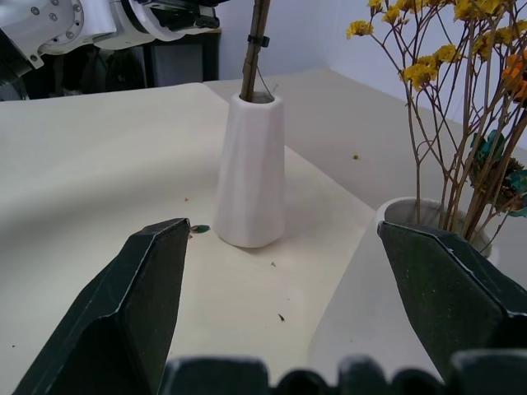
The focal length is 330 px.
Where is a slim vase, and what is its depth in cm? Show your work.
Position in the image: (249, 173)
Edge pixels: (220, 169), (283, 174)
Size in pixels = √((283 - 220)² + (174 - 169)²) = 63 px
Real size ≈ 6.2 cm
Depth = focal length × real size / size in pixels = 330 × 6.2 / 63 = 32.5 cm
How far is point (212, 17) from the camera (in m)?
0.297
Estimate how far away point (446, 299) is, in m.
0.071
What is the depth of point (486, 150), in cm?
14.7
